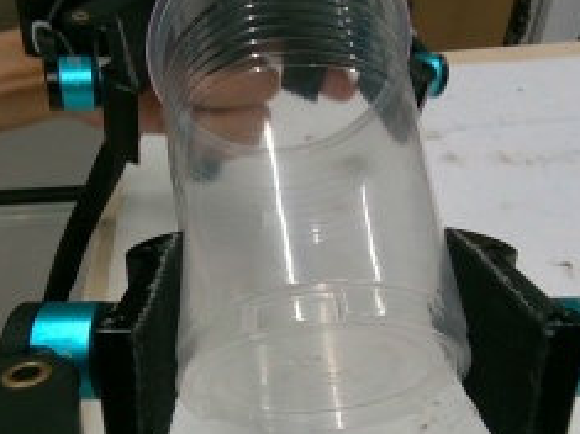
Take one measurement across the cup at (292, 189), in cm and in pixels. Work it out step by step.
True size ≈ 4.5 cm
Edges: (175, 200), (426, 177)
Size in pixels = sqrt((426 - 175)^2 + (200 - 177)^2) = 252 px
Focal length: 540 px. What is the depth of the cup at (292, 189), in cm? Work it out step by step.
Distance from the camera = focal length * true size / size in pixels = 540 * 4.5 / 252 = 9.6 cm
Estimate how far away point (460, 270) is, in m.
0.099
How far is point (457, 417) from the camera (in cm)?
23.0
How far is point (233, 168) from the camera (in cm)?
9.0
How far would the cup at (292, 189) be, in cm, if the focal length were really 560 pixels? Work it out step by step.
Distance from the camera = focal length * true size / size in pixels = 560 * 4.5 / 252 = 10.0 cm
